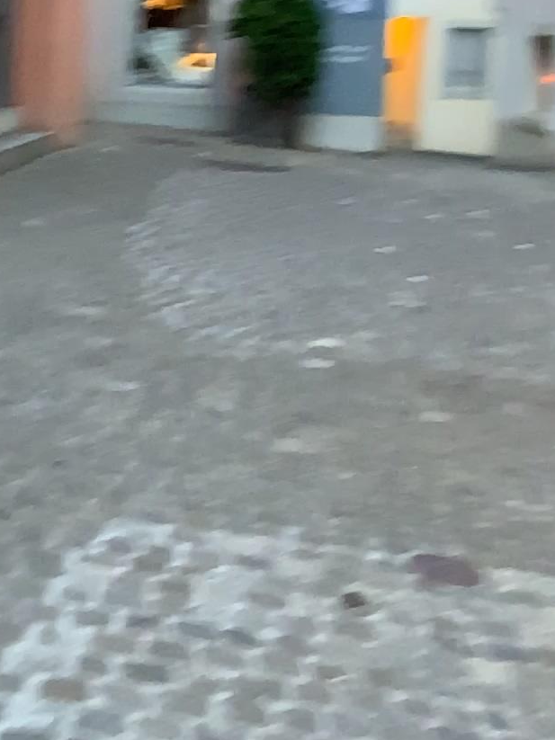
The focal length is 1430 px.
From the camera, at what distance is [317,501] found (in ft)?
13.2

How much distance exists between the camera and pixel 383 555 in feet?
12.2

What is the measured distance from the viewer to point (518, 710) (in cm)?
302

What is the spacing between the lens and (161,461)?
4188 millimetres

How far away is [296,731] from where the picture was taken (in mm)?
2790
